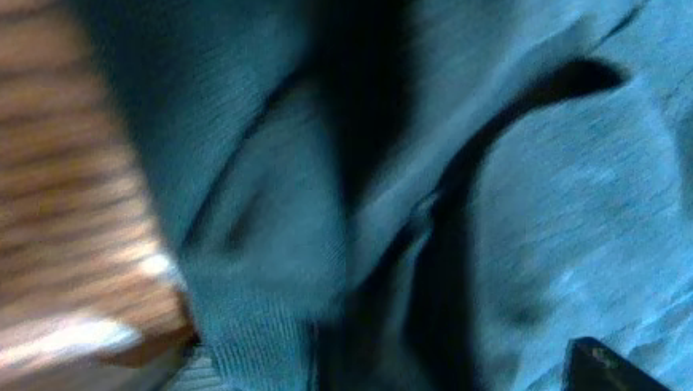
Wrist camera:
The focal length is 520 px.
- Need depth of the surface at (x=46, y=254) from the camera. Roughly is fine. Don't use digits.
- Eight centimetres.
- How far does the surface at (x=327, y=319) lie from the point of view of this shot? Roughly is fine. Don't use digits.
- Nine centimetres.
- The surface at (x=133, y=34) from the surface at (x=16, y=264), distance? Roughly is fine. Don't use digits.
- Four centimetres.
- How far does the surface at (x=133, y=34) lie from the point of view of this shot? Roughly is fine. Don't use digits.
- Seven centimetres.
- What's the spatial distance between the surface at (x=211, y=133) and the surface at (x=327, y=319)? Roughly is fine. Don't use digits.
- Four centimetres.
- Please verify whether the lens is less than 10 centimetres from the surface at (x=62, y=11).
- Yes.
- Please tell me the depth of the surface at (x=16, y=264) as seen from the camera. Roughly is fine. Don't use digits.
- Eight centimetres.
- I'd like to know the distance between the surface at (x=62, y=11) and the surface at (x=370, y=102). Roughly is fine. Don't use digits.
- Four centimetres.
